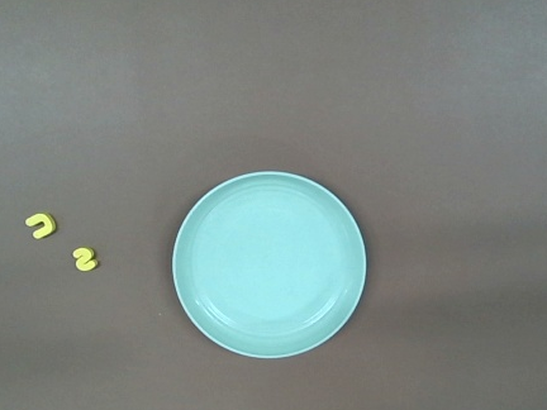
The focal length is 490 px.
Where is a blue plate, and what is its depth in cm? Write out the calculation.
Pixel: (269, 260)
Opposite edges: (172, 265), (365, 265)
Size in the image = 365 - 172 = 193 px
Real size ≈ 19.8 cm
Distance from the camera = focal length · real size / size in the image = 490 · 19.8 / 193 = 50.3 cm
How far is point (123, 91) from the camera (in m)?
0.481
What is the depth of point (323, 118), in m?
0.492
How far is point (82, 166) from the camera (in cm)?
49.8
